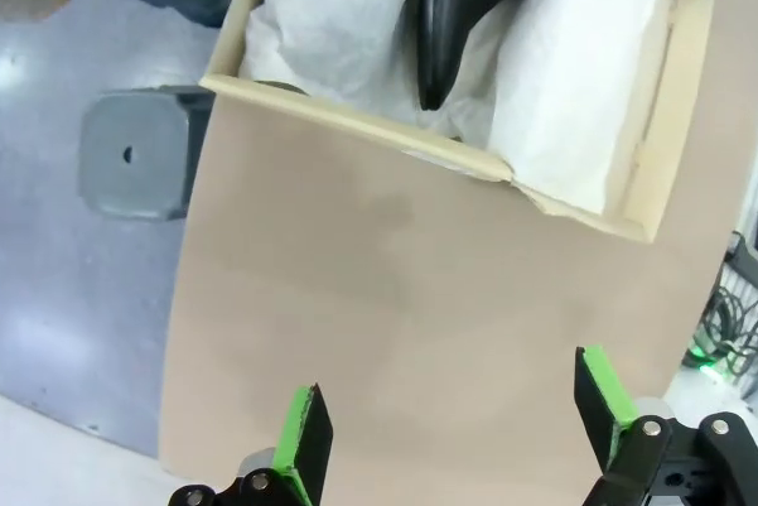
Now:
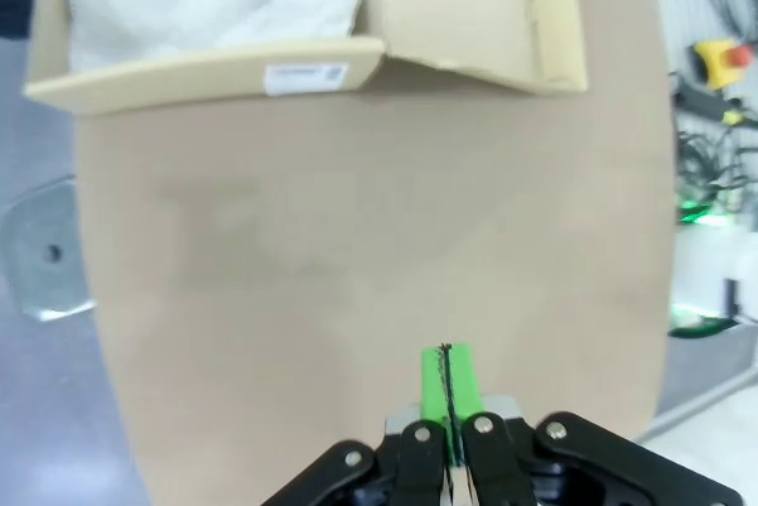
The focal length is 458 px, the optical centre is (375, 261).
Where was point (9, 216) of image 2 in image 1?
[101, 103]
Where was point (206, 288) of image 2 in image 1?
[281, 279]
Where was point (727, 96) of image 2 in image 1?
out of view
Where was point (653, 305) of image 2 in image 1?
hidden
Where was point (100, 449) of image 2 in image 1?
[94, 332]
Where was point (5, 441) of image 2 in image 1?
[9, 290]
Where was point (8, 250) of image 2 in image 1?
[88, 133]
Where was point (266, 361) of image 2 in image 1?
[305, 353]
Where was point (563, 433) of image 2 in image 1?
on the gripper
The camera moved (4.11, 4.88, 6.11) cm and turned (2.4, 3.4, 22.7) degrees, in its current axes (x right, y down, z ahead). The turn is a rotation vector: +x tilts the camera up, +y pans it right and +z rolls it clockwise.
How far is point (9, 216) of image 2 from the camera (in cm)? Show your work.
Same point in image 1: (101, 103)
Lens distortion: too large to triangulate
Estimated depth ~ 71.3 cm
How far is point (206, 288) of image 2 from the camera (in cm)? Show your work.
Same point in image 1: (281, 279)
Lens distortion: too large to triangulate
Estimated depth ~ 34.8 cm
